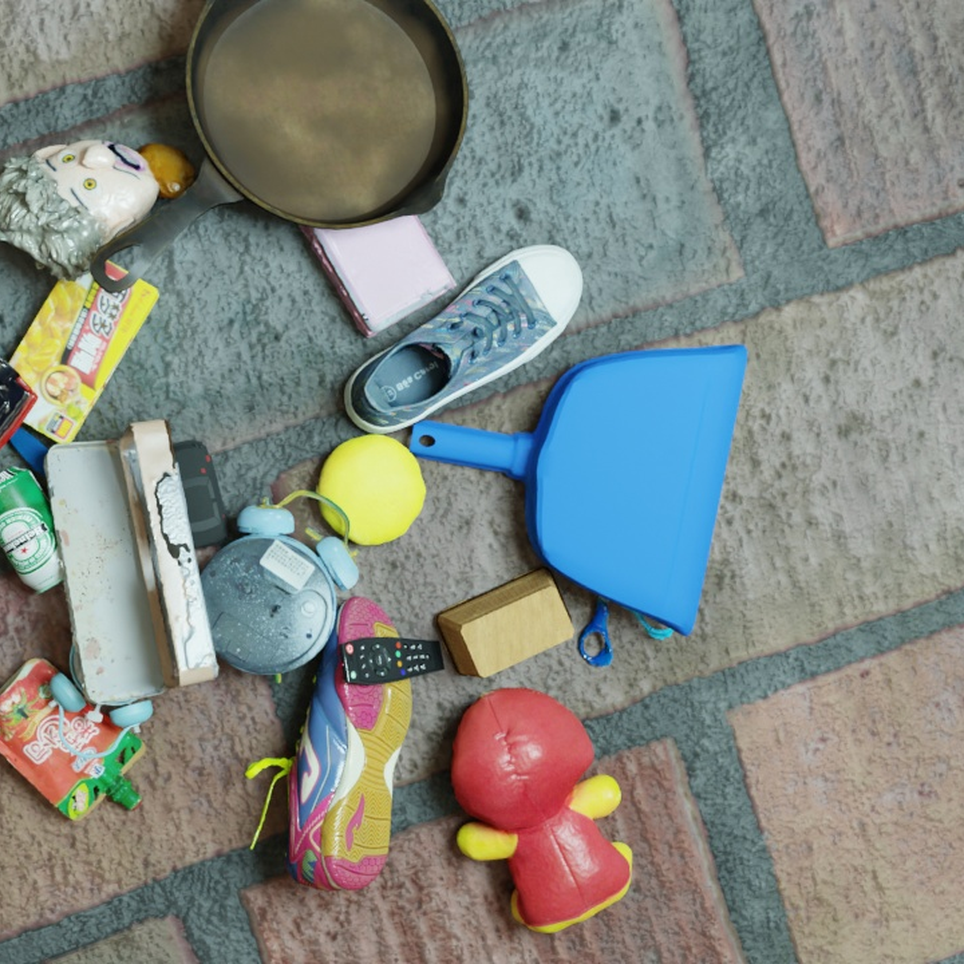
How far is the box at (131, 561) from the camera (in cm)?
98.5
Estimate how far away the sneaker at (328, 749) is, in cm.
103.6
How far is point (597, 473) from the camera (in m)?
1.010
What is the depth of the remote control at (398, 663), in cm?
103.5
